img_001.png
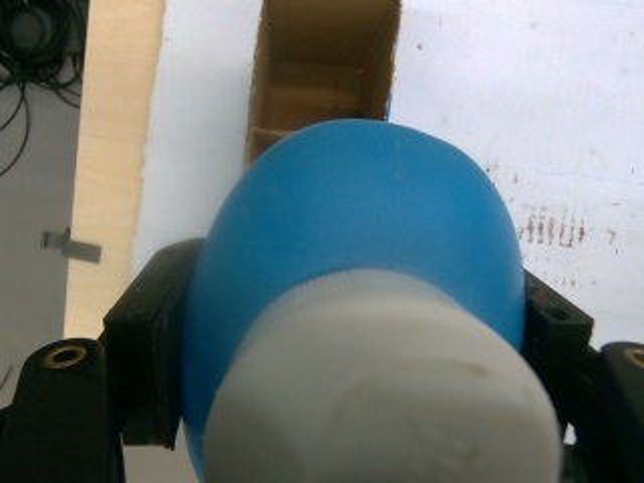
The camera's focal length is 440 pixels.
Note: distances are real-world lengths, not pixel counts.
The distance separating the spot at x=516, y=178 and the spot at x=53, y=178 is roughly 111.6 centimeters.
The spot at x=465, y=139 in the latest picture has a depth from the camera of 48.5 centimeters.
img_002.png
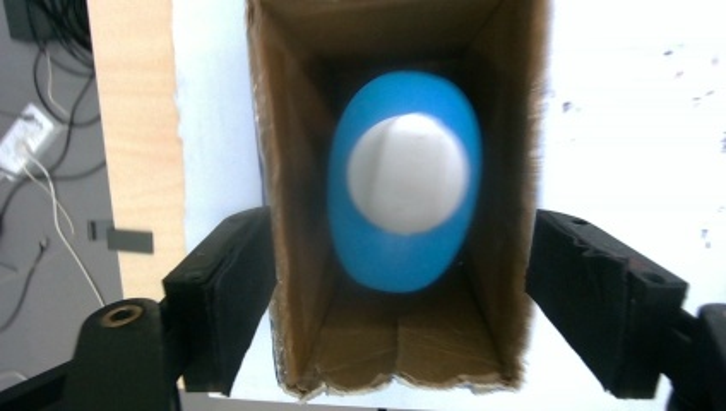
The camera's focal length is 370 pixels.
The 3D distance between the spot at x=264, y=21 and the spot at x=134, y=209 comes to 28.6 centimeters.
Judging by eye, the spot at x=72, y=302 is 111.2 centimeters from the camera.
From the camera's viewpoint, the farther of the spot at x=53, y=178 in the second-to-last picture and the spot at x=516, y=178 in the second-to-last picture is the spot at x=53, y=178 in the second-to-last picture.
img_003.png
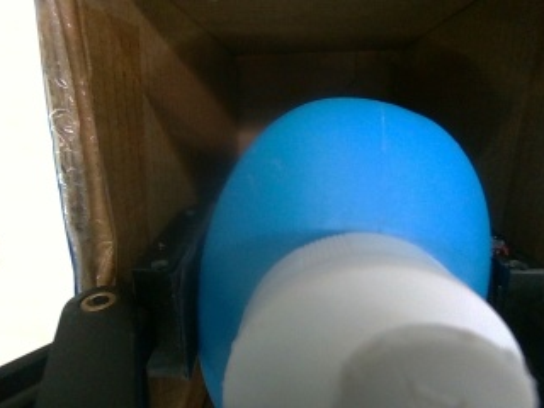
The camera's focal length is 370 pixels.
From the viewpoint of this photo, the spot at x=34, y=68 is 24.1 centimeters away.
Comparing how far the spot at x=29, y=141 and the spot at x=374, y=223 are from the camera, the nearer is the spot at x=374, y=223.
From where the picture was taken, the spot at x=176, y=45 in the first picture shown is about 46.0 centimeters away.
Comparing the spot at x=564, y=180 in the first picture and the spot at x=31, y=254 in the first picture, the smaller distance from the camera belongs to the spot at x=564, y=180 in the first picture.
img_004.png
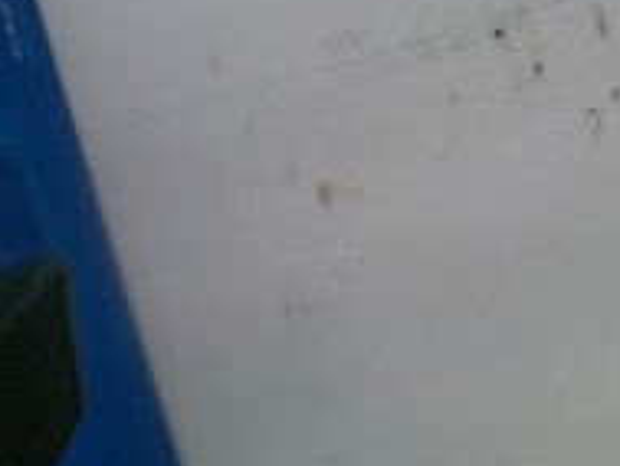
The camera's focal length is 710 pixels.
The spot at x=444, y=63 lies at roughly 23.2 centimeters from the camera.
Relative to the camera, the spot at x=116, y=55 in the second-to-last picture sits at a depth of 6.3 centimeters.
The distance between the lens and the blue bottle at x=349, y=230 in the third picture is 6.9 centimeters.
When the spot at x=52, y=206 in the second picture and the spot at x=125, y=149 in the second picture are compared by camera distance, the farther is the spot at x=52, y=206 in the second picture.
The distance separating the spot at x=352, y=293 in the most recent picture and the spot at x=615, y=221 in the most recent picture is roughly 8.9 centimeters.
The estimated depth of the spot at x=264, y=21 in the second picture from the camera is 12.7 centimeters.
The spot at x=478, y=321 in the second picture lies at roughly 16.5 centimeters from the camera.
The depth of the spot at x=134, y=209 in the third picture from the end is 34.1 centimeters.
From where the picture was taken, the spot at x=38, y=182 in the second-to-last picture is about 25.9 centimeters away.
